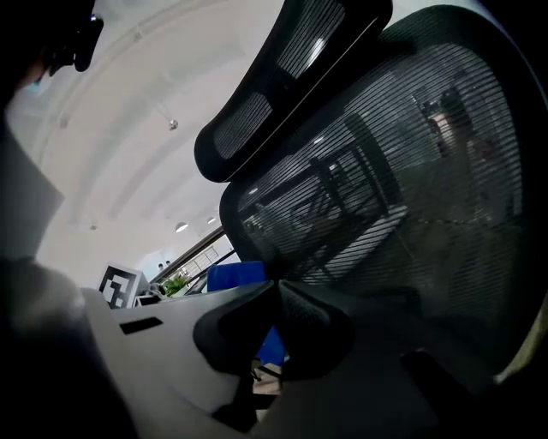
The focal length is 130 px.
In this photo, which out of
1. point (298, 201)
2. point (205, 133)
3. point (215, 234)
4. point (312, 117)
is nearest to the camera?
point (312, 117)

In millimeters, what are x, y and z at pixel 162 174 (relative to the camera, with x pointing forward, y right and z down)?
(2978, -3390, -1300)

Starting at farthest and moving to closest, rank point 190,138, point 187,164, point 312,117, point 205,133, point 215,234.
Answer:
point 187,164, point 190,138, point 215,234, point 205,133, point 312,117

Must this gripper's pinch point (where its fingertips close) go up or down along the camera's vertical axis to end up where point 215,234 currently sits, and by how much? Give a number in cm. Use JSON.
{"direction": "down", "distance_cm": 7.9}

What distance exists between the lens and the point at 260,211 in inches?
8.55

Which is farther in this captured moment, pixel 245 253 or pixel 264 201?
pixel 245 253

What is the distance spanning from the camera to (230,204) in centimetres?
26.3

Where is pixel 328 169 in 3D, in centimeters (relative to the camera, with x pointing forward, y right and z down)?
(13.4, 5.7, -5.5)

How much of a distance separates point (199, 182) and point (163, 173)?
4.778ft

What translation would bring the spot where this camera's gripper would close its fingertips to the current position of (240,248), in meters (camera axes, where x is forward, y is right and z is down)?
(0.173, -0.076, 0.013)

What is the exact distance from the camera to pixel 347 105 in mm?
95

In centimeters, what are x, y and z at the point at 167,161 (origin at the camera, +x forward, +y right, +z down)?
(278.4, -303.7, -157.4)

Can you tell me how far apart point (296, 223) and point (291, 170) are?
0.237ft

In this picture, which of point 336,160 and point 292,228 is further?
point 292,228

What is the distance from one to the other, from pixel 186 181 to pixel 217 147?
4.964 meters

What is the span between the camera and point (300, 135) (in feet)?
0.454

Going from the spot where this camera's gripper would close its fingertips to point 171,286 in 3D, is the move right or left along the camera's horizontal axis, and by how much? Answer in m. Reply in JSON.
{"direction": "left", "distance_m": 0.580}

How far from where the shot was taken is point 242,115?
0.169 m

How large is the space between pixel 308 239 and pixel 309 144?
0.397 ft

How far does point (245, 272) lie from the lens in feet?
0.634

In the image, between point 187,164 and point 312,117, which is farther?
point 187,164

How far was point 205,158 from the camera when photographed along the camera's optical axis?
21.4 centimetres

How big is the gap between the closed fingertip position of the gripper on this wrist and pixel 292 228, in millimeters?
94

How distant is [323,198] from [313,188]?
0.017m

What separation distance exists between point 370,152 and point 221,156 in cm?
22.5

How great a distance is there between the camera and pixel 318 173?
0.466 feet

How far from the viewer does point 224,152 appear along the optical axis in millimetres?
206
